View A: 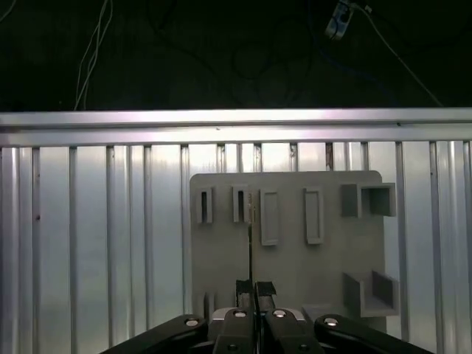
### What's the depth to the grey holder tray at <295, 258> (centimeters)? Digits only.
30.9

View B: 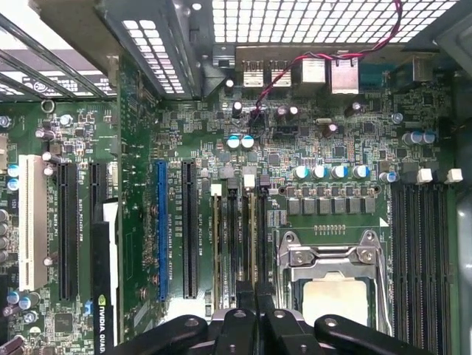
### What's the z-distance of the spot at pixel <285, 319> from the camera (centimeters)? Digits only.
11.2

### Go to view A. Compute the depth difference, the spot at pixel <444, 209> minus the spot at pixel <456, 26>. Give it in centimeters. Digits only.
-88.3

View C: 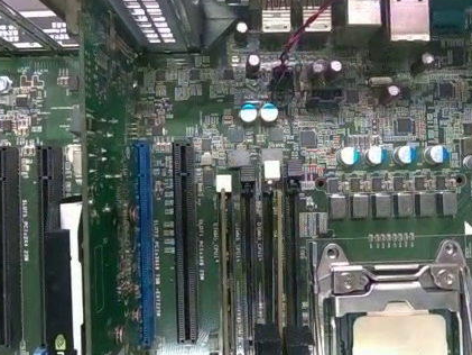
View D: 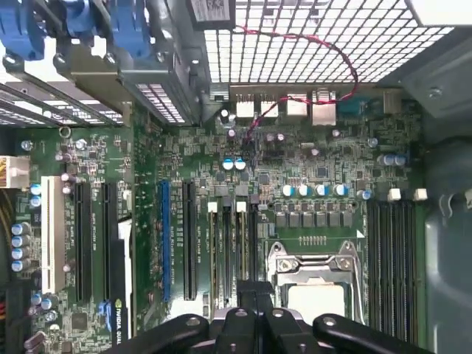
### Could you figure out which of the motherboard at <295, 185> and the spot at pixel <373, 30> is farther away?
motherboard at <295, 185>

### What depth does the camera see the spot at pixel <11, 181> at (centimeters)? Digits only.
20.3

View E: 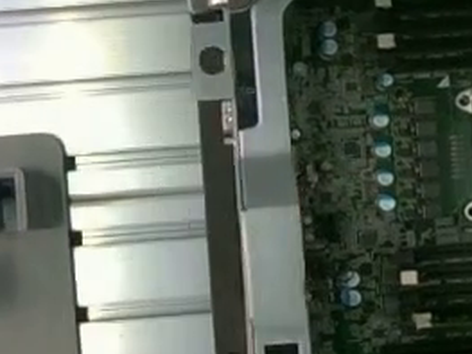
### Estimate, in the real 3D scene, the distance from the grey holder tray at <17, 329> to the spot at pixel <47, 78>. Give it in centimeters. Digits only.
13.1

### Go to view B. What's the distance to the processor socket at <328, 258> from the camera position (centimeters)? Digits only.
19.6

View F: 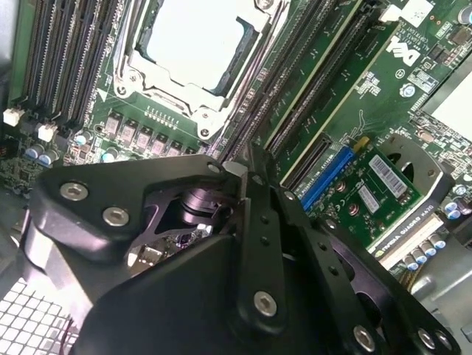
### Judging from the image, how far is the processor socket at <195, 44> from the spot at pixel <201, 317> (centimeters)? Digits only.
13.7

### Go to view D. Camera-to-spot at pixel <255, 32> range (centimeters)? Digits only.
12.2

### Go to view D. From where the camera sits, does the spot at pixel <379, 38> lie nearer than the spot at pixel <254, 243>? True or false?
true

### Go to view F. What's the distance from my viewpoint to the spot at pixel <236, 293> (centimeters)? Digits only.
6.5

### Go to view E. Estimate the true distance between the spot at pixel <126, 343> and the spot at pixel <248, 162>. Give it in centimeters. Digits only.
18.7

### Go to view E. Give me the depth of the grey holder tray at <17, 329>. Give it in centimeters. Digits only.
36.5

